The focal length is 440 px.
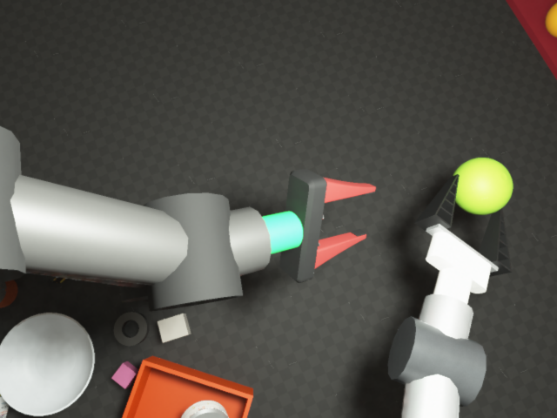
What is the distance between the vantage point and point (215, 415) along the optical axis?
731mm

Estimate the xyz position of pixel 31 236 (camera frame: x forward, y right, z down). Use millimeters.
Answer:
(286, -161, 18)

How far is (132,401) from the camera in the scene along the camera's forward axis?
75.2 centimetres

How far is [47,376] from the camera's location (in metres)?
0.81

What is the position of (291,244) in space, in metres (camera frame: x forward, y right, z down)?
(0.462, 0.014, 0.036)

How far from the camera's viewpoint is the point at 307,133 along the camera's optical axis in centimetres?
95.4

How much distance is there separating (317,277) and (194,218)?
54.2cm

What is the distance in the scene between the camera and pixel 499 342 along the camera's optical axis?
876mm

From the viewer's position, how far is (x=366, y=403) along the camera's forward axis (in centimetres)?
83.7

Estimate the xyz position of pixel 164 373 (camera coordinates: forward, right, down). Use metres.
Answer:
(0.827, -0.215, 0.307)

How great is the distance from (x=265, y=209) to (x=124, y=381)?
1.361 feet

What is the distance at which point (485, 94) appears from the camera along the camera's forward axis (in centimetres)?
99.7

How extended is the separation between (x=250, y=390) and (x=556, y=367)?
59.7cm

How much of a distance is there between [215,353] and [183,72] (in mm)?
595

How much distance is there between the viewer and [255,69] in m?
0.98

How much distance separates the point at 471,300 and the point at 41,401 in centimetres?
83.3

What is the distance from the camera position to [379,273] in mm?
894
